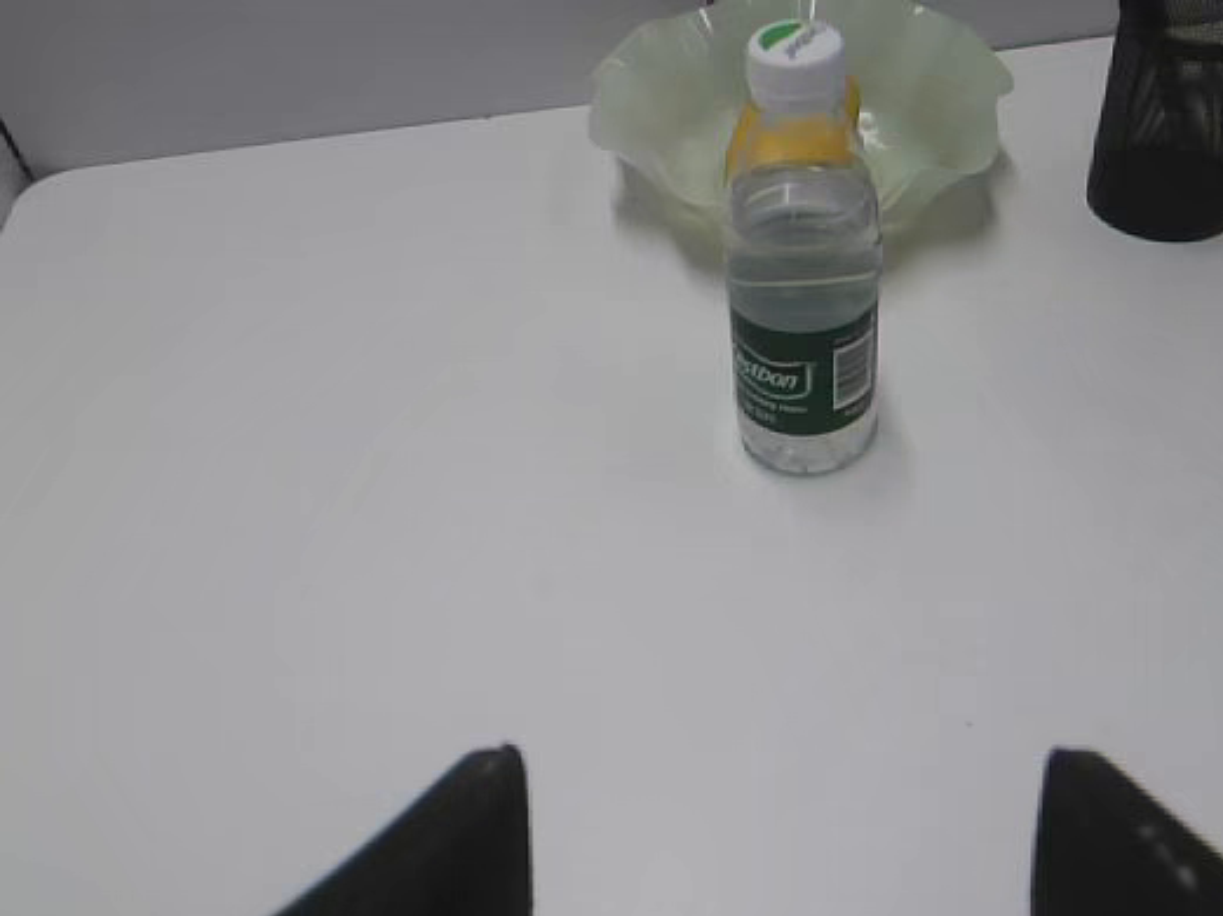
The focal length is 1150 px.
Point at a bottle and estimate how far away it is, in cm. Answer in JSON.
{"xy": [806, 236], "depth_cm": 39.7}
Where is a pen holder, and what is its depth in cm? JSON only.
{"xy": [1198, 64], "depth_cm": 51.6}
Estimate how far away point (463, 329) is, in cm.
55.3
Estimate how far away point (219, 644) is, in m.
0.436
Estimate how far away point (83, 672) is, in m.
0.430
